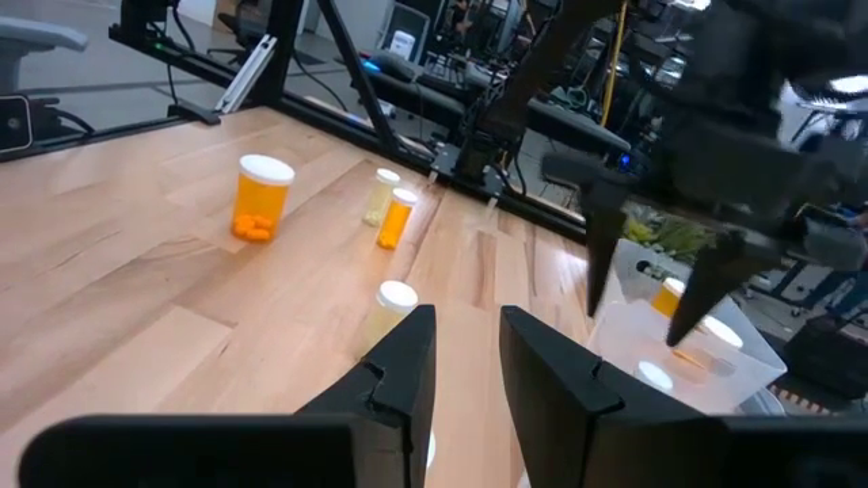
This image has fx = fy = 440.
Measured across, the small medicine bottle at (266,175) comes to 39 millimeters.
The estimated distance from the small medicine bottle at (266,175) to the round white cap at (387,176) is 152 millimeters.
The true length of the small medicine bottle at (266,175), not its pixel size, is 77 millimeters.
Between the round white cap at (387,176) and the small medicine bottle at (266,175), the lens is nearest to the small medicine bottle.
